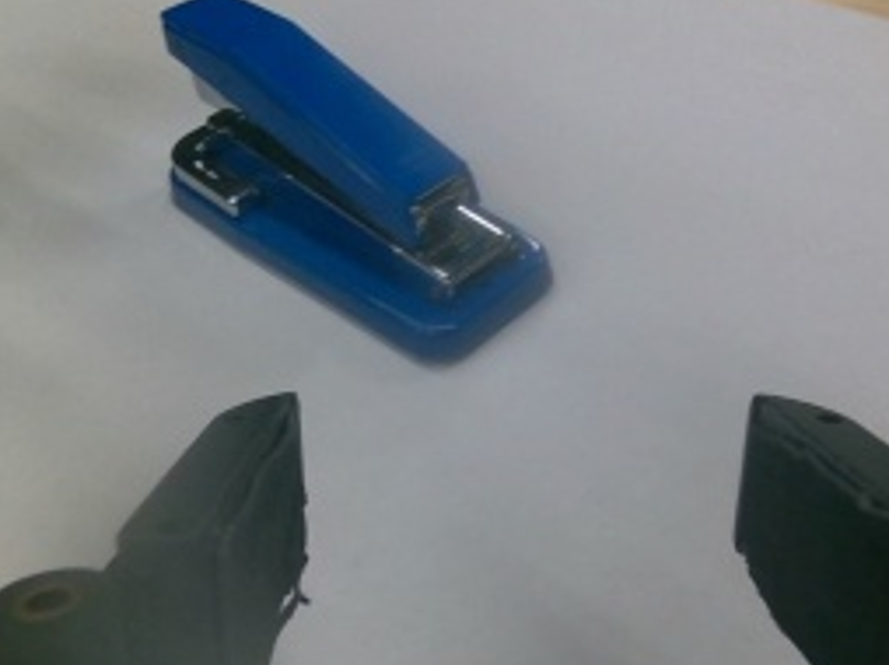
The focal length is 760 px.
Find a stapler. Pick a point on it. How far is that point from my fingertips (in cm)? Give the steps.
Where the fingertips would meet: at (514, 442), depth ~ 11.2 cm
Stapler: at (351, 173), depth ~ 19.3 cm
Forward = object depth - fingertip depth = 19.3 - 11.2 = 8.1 cm
Right of the fingertips ~ -3.5 cm
Down from the fingertips ~ -6.3 cm
Distance = sqrt(forward**2 + right**2 + down**2) = sqrt(8.1**2 + (-3.5)**2 + (-6.3)**2) = 10.8 cm
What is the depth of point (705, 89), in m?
0.278
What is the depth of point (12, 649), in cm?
5.9
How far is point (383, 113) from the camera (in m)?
0.198
